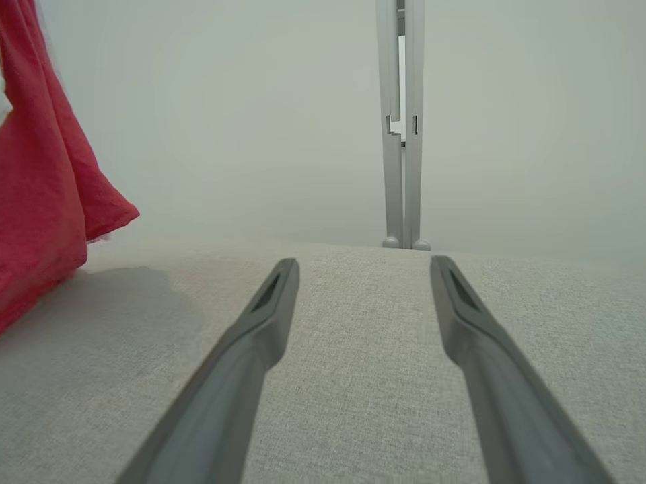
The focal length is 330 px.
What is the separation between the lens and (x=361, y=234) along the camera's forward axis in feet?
2.550

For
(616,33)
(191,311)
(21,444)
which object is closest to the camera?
(21,444)

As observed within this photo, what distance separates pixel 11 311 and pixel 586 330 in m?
0.562

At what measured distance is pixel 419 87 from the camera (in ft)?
1.930

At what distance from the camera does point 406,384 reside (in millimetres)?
235

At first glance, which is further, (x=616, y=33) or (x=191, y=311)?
(x=616, y=33)

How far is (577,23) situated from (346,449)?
0.649 meters

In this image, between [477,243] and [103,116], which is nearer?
[477,243]

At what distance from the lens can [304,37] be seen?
2.071ft

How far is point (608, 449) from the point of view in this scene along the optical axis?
175 mm

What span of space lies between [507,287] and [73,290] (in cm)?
51.0

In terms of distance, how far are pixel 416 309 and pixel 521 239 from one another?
45.7cm

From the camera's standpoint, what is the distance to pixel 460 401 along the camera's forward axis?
0.217 m

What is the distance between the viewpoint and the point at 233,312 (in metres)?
0.341

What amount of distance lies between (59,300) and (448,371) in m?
0.447

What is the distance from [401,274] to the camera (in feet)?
1.213

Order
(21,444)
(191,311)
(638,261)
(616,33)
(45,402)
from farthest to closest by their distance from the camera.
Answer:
(638,261)
(616,33)
(191,311)
(45,402)
(21,444)

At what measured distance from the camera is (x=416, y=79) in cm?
58.5

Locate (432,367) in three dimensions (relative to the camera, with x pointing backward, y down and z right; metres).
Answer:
(-0.245, 0.095, 0.083)

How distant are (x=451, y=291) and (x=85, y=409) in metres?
0.298

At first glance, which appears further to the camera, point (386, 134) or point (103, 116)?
point (103, 116)

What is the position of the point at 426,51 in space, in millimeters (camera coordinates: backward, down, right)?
(-559, -331, 179)

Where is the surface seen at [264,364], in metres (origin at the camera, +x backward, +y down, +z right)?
(-0.083, 0.030, -0.014)
